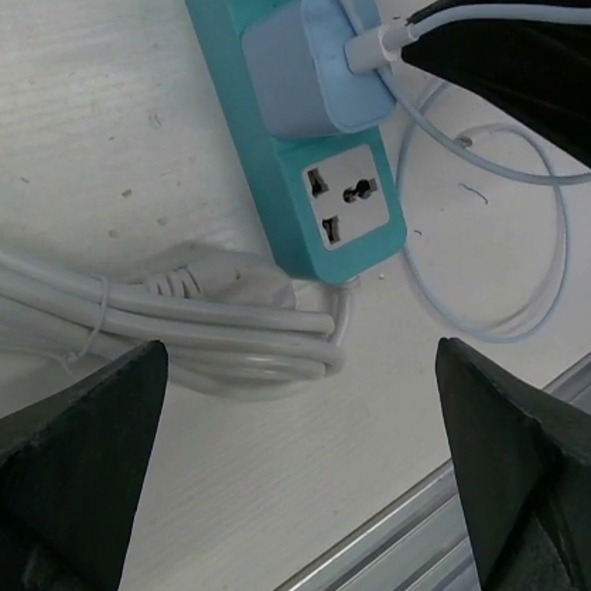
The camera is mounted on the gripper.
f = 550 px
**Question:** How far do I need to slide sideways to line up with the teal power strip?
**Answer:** About 6 mm right.

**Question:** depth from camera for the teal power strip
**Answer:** 210 mm.

